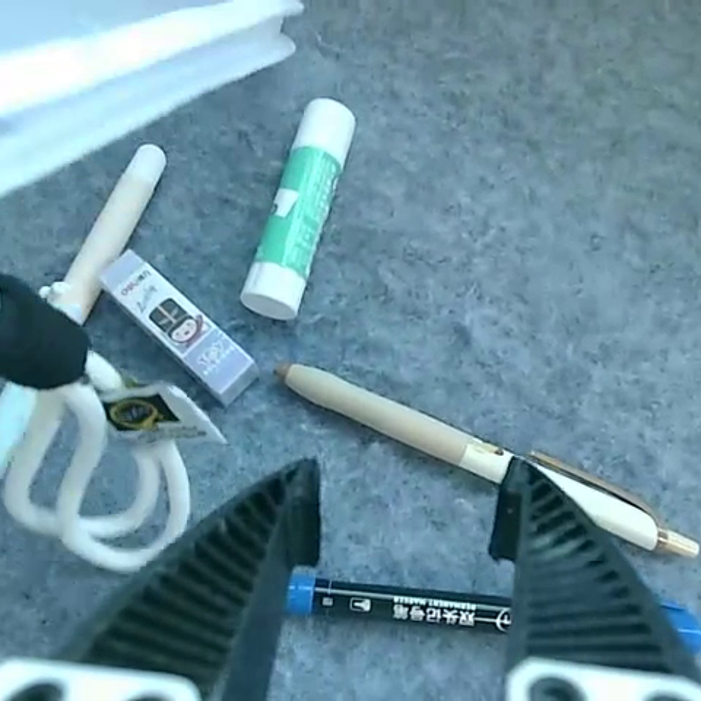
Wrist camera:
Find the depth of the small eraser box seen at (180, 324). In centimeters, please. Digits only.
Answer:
21.5
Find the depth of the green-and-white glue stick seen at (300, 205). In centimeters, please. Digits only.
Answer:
22.6
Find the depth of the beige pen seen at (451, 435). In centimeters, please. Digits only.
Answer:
21.1
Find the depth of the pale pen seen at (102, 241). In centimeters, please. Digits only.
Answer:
22.9
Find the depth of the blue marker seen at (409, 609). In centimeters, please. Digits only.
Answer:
19.3
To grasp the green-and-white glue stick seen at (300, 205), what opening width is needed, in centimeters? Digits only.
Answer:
2.0
